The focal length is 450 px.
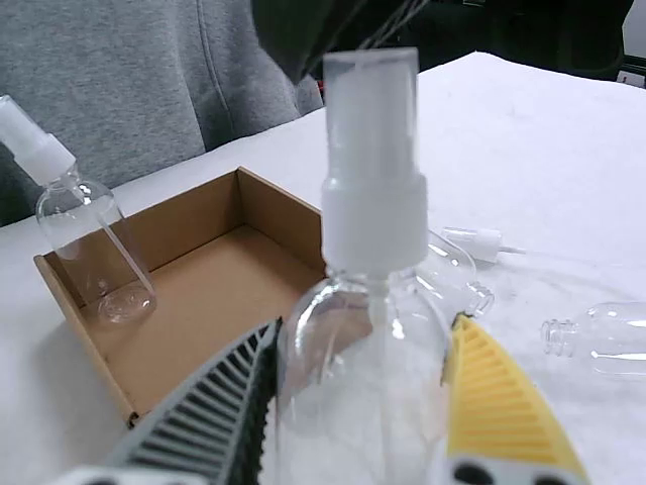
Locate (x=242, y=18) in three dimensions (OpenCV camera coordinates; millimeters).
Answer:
(-96, -257, 525)

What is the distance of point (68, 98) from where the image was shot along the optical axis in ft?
1.453

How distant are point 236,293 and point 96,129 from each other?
0.853ft

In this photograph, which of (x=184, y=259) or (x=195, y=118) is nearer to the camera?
(x=184, y=259)

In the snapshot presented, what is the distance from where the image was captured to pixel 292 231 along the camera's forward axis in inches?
14.50

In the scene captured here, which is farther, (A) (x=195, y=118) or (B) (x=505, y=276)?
(A) (x=195, y=118)

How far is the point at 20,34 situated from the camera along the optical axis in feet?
1.305

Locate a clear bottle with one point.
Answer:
[358,384]

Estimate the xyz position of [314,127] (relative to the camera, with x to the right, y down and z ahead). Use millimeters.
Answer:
(-15, -151, 597)

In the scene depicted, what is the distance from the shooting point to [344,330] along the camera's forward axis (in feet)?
0.359

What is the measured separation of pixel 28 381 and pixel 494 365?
0.320 metres

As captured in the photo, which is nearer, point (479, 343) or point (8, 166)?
point (479, 343)

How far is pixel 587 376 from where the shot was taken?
26.2cm

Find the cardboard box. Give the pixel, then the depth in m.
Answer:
[193, 304], 0.345 m

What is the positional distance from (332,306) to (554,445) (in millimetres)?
54

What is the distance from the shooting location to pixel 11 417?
287mm

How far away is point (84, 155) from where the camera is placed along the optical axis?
0.475 meters

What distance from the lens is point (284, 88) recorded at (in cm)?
59.0

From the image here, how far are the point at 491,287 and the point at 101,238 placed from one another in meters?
0.263
